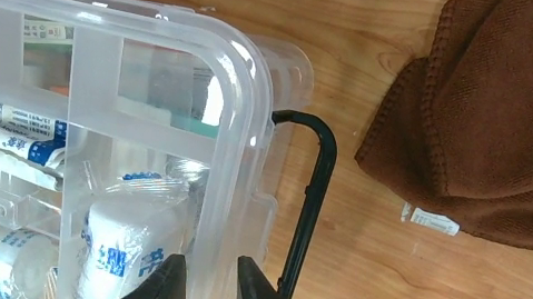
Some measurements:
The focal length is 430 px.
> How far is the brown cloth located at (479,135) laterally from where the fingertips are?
It comes to 5 inches to the right.
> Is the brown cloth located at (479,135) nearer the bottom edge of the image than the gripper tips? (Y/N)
N.
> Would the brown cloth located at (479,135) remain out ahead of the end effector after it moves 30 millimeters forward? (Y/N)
Y
